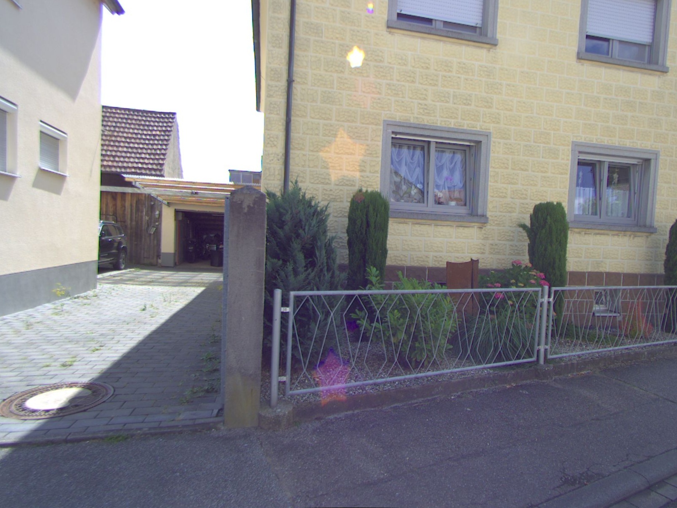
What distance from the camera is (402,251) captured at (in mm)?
6831

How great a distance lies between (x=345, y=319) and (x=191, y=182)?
11.5m

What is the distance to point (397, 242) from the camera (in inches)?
267

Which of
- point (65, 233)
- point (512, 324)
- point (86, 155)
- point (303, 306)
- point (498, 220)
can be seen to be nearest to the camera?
point (303, 306)

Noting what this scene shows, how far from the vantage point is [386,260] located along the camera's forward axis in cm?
673

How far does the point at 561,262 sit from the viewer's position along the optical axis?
6363 mm

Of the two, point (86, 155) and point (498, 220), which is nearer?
point (498, 220)

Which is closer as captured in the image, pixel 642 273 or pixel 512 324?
pixel 512 324

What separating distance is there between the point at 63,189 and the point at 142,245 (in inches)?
444

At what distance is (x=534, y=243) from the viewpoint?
6.45 m

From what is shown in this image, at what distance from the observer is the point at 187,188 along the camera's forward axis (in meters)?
14.9

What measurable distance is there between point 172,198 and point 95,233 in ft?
30.8

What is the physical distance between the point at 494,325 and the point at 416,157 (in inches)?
133

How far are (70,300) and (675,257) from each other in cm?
1104

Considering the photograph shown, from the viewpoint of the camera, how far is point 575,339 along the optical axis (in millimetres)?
6085

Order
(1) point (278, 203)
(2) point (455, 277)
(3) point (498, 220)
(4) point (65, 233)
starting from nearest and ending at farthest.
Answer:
(1) point (278, 203), (2) point (455, 277), (3) point (498, 220), (4) point (65, 233)

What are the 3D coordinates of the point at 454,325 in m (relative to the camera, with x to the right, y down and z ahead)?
(1.49, 0.88, 5.29)

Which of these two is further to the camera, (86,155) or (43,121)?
(86,155)

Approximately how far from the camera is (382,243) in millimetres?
5724

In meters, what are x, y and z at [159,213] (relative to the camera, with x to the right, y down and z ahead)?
(-8.25, -1.79, 19.58)

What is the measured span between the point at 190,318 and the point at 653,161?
28.9ft

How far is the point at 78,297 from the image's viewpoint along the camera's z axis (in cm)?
844

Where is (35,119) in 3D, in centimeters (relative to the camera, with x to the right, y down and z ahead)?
(-535, -228, 760)
